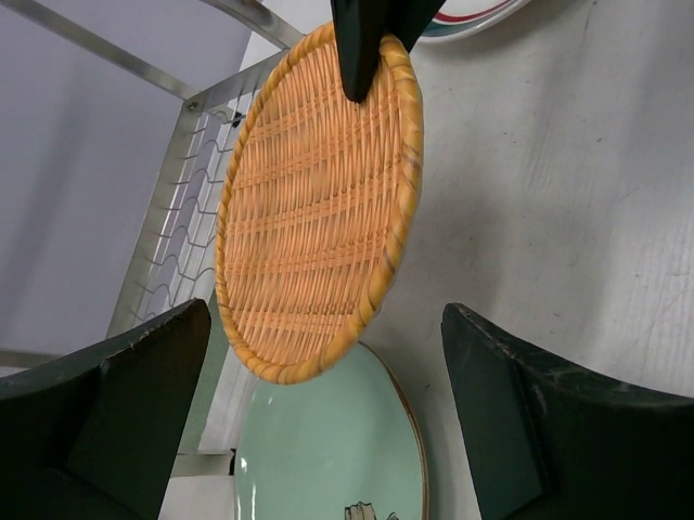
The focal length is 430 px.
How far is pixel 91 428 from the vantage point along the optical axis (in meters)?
0.082

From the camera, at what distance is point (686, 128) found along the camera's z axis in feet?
0.641

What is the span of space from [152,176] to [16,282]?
23.0cm

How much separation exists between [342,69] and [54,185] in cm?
54.9

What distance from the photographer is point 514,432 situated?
0.285ft

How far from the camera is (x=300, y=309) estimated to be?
199 mm

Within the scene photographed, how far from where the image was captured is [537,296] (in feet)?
0.747

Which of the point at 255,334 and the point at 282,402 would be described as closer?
the point at 255,334

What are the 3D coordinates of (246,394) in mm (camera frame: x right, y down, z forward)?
(-90, 128, 416)

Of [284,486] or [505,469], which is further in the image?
[284,486]

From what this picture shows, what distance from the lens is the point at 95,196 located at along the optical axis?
0.604 metres

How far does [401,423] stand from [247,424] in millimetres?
167

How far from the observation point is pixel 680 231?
0.614 feet

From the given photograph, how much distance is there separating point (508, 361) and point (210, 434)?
0.425 meters

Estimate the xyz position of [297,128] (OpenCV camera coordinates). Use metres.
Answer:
(-0.023, -0.074, 0.233)

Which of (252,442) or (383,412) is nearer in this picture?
(383,412)

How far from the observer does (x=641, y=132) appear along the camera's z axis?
0.687 feet
